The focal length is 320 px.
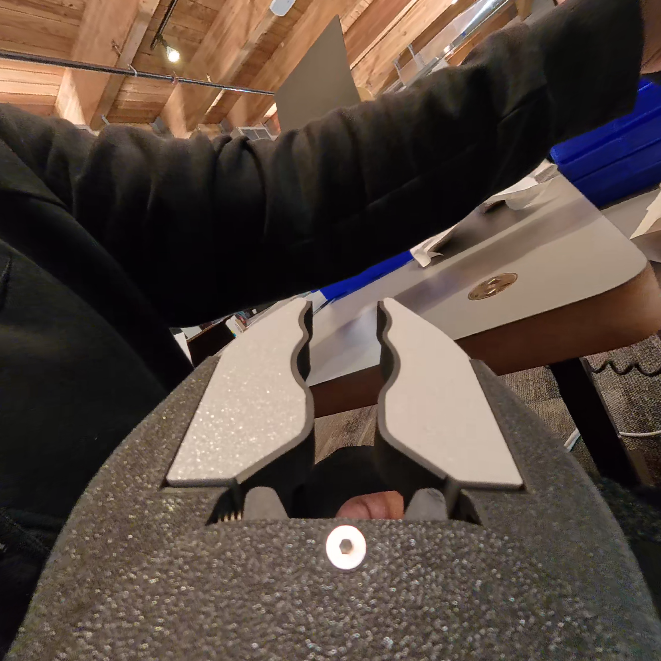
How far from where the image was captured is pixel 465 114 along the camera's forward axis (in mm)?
234

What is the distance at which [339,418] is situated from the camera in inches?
75.21

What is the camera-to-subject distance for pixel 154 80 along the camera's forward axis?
12.045 ft

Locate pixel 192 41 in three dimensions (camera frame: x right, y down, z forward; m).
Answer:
(-1.454, -3.072, 3.443)

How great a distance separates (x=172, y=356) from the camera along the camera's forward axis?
0.910 feet

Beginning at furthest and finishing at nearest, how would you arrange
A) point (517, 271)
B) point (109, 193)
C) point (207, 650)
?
point (109, 193), point (517, 271), point (207, 650)

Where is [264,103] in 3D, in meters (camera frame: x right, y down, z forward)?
(-0.951, -3.366, 4.761)

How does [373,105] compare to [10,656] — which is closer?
[10,656]

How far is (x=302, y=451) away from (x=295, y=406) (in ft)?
0.04

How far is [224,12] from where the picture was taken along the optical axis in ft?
10.72

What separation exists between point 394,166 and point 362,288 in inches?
10.59

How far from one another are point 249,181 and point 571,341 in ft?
0.88

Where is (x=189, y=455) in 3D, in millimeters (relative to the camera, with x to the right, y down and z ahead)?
(-29, 26, 68)

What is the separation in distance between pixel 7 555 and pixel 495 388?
0.21m

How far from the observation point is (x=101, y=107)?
3.07m

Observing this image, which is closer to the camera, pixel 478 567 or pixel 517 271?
pixel 478 567

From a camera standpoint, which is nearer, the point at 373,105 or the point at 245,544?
the point at 245,544

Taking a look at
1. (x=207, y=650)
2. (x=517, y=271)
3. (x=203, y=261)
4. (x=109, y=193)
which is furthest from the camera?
(x=203, y=261)

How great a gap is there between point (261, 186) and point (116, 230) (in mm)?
119

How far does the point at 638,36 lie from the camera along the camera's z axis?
187mm

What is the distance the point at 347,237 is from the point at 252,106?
5758mm

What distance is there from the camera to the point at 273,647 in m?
0.04

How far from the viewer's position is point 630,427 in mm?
910
